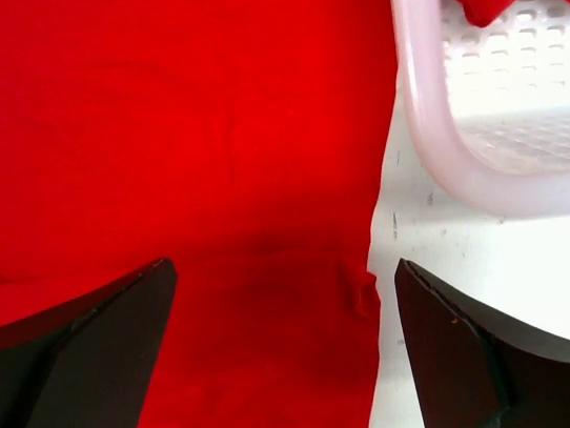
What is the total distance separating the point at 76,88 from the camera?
21.4cm

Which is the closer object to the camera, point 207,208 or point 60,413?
point 60,413

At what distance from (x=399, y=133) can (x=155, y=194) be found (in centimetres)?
13.5

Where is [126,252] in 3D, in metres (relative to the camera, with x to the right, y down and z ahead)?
(-0.085, 0.021, 0.225)

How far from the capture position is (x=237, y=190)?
0.731ft

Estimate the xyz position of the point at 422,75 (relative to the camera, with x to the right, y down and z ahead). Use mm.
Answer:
(40, -40, 118)

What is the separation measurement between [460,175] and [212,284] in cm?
15.0

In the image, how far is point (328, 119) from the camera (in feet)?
0.722

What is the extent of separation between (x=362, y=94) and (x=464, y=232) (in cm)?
9.7

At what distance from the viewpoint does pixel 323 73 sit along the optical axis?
0.712ft

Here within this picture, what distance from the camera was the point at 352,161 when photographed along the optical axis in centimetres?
22.3

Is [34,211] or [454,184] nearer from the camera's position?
[454,184]

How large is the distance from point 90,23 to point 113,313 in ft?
0.555

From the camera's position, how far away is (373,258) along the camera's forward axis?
23.1 cm

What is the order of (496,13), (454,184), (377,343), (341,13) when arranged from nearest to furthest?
(454,184) < (496,13) < (341,13) < (377,343)

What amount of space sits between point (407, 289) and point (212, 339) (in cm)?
13.4

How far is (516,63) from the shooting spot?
21.6 cm

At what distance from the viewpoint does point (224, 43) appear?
21.3cm

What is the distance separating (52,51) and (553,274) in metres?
0.301

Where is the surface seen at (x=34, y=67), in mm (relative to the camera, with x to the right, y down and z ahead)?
(-126, -73, 212)

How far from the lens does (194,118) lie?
0.218 m

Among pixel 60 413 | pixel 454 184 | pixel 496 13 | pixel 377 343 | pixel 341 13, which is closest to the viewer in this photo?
pixel 60 413

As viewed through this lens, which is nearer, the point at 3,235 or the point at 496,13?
the point at 496,13
